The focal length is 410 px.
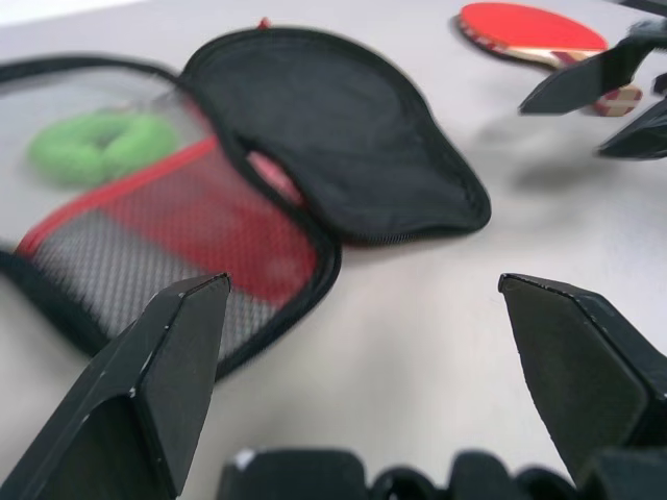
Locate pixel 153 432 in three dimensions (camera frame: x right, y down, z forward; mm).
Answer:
(-27, 27, 61)

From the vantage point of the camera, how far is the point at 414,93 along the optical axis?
31.9 centimetres

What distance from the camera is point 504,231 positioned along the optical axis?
243 mm

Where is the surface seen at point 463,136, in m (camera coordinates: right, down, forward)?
(0.098, -0.087, 0.309)

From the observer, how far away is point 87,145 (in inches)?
8.39

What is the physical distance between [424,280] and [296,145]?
0.393 feet

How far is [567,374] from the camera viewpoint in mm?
75

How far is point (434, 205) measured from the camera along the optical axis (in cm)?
24.3

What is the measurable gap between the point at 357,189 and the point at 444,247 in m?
0.06

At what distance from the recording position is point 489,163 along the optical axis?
0.946 feet

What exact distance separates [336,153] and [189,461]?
8.55 inches

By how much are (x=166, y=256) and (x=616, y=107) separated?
363 mm

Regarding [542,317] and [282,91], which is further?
[282,91]

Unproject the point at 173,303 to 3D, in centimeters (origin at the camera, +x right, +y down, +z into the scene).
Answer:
(-2.9, 0.9, 7.4)

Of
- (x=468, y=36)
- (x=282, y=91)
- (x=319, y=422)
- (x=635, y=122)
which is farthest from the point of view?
(x=468, y=36)

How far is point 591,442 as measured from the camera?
6.8 cm

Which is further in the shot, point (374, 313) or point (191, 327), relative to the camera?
point (374, 313)

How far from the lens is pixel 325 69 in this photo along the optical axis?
0.33 meters

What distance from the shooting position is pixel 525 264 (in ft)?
0.75

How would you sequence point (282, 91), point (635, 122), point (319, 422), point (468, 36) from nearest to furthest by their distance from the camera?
point (319, 422), point (635, 122), point (282, 91), point (468, 36)

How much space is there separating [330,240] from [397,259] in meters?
0.04

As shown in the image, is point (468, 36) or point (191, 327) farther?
point (468, 36)

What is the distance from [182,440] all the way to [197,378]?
0.01 metres
